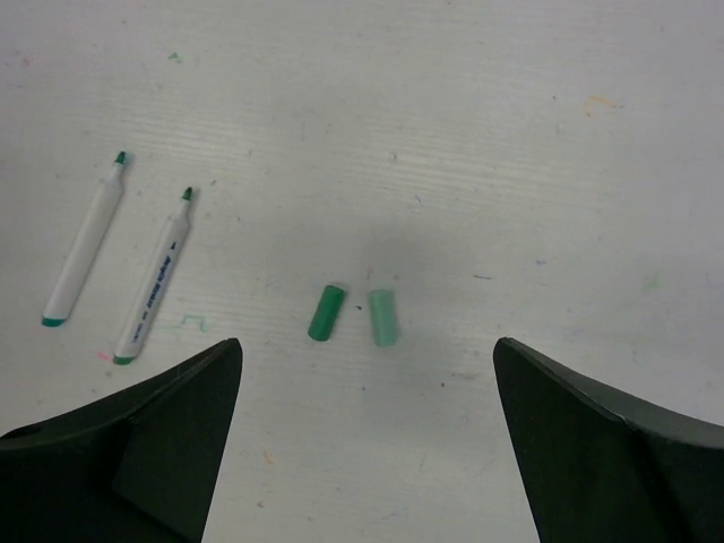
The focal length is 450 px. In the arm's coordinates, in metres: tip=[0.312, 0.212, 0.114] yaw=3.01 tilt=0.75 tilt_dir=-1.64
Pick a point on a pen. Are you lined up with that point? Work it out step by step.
Pen: at (164, 259)
Going straight down, the gripper lands at: (378, 287)
Error right in the picture ≈ -0.119 m
Error up in the picture ≈ 0.016 m
Picture right, in the arm's axes = (cos(yaw), sin(yaw)) = (cos(3.01), sin(3.01)) = (-0.991, 0.131)
Picture up, in the arm's axes = (-sin(yaw), cos(yaw)) = (-0.131, -0.991)
Move = error right × picture right + error up × picture up = -0.119 × (-0.991, 0.131) + 0.016 × (-0.131, -0.991) = (0.116, -0.031) m
New position = tip + move = (0.312, 0.212) + (0.116, -0.031) = (0.428, 0.181) m
Distance to move = √(0.116² + (-0.031)²) = 0.120 m
Lined up (within 0.02 m)? 0.120 ≥ 0.02, so no
